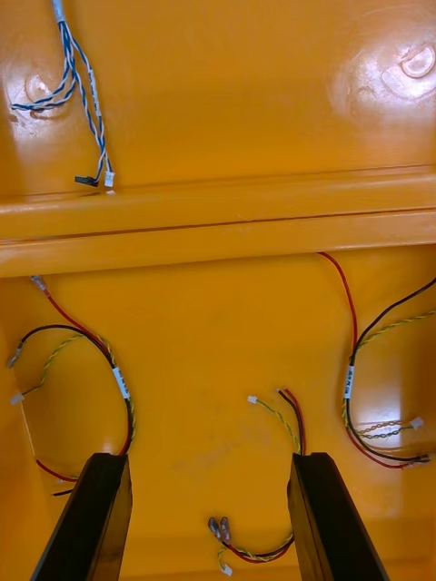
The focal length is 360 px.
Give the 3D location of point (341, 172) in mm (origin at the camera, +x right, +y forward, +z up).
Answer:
(77, 210, 69)

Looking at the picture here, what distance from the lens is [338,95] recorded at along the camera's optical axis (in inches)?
7.82

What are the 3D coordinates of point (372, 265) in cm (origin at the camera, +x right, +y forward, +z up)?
(10.3, 22.6, 1.6)

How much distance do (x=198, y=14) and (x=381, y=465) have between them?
317 millimetres

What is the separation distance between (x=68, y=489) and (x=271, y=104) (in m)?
0.297

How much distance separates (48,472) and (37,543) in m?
0.051

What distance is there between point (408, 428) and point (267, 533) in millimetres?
137

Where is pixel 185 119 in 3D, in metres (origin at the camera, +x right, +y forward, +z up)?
(-0.014, 0.200, 0.096)

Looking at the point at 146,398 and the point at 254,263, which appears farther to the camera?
the point at 146,398

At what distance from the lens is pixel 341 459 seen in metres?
0.264

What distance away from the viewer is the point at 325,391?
0.248 meters

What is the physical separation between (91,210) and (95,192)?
2.41 inches

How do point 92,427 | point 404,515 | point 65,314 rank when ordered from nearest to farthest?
1. point 65,314
2. point 92,427
3. point 404,515

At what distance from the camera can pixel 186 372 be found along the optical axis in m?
0.243

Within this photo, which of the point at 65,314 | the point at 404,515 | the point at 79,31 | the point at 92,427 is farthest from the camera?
the point at 404,515

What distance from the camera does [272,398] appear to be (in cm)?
24.9

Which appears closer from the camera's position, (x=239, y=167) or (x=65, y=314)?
(x=239, y=167)

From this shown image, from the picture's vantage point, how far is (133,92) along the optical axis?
7.70 inches

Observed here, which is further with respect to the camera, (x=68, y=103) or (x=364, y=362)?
(x=364, y=362)

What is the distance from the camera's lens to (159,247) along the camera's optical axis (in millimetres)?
156

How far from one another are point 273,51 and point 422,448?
28.4 cm

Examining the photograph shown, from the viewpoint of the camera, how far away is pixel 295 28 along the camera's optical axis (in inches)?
7.43

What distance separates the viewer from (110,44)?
189 millimetres
